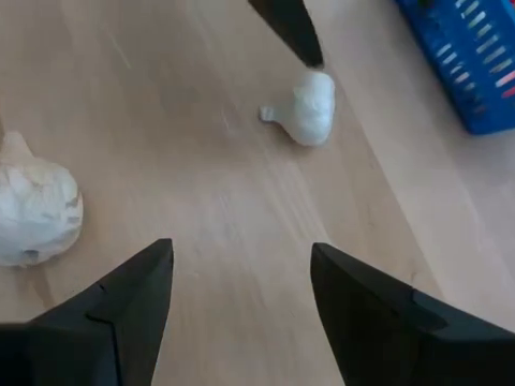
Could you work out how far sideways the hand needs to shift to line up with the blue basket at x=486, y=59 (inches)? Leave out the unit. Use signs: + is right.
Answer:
5.3
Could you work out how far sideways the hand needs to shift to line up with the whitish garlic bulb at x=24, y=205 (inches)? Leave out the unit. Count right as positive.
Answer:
-3.2
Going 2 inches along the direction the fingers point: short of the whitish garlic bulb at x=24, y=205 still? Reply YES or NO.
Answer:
NO
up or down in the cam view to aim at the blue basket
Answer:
up
